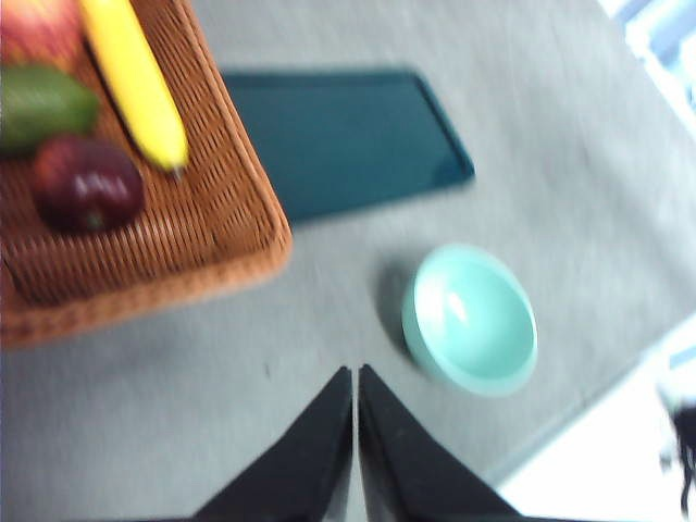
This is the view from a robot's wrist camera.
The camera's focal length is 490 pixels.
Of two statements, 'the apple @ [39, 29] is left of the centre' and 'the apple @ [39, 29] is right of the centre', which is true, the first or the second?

the first

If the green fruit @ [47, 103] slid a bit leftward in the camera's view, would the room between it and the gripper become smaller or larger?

larger

